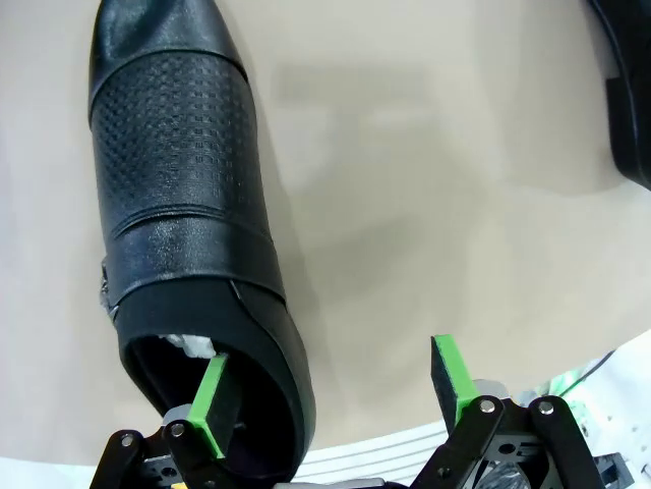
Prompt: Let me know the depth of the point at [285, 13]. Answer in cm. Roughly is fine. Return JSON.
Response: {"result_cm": 16}

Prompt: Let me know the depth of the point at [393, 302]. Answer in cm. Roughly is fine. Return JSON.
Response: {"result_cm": 22}

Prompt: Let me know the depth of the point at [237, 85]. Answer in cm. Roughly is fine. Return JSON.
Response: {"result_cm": 15}

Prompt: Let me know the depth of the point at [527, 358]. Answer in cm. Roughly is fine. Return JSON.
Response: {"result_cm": 25}

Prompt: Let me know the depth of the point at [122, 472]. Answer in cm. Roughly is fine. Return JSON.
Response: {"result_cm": 8}

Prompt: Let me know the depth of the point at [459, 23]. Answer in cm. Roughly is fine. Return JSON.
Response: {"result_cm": 17}

